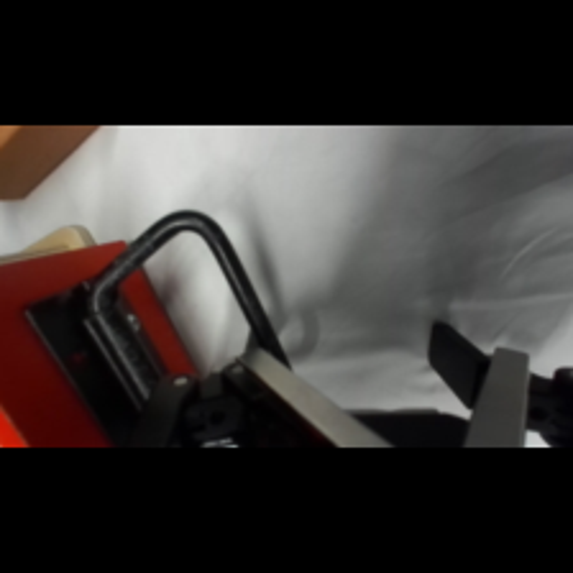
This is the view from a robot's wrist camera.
Please report the distance between the lens and pixel (x=152, y=295). (Unit: millimeters) 172
What is the depth value of pixel (x=528, y=272)? (Unit: millimeters) 139
Which one is closer up, pixel (x=85, y=379) or pixel (x=454, y=313)? pixel (x=85, y=379)
Judge whether pixel (x=44, y=264) lies more than 76mm away from the camera. Yep
Between pixel (x=454, y=313) and pixel (x=152, y=295), what's the distance? (Unit: millimeters) 158
Compute the depth of pixel (x=469, y=372) in camera coordinates. (Unit: millimeters) 115
